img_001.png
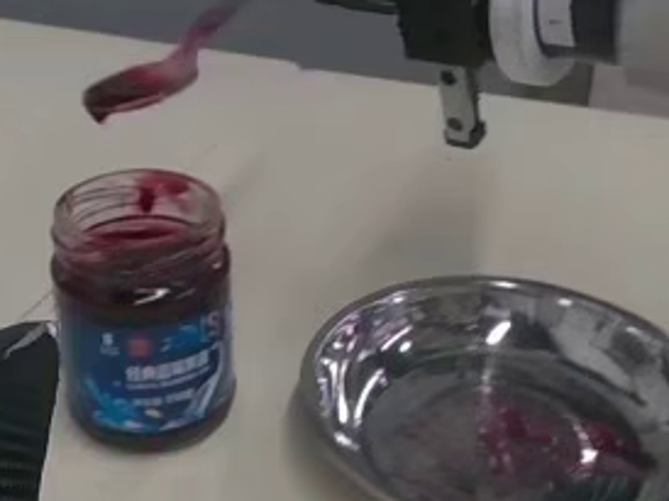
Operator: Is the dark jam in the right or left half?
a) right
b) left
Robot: b
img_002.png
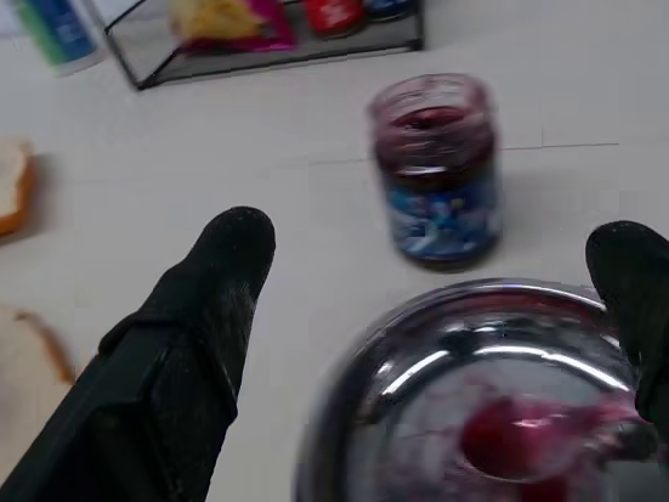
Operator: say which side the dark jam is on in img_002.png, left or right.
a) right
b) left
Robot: a
